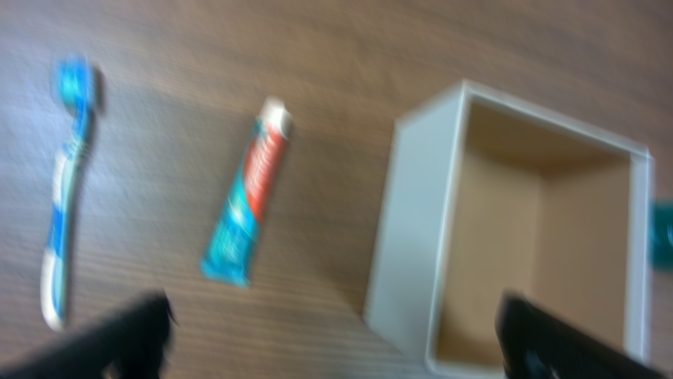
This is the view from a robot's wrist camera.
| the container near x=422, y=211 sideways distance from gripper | right: 2.4 inches |
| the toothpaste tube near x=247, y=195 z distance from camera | 10.3 inches |
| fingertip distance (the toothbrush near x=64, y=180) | 9.4 inches |
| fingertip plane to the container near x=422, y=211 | 5.6 inches |
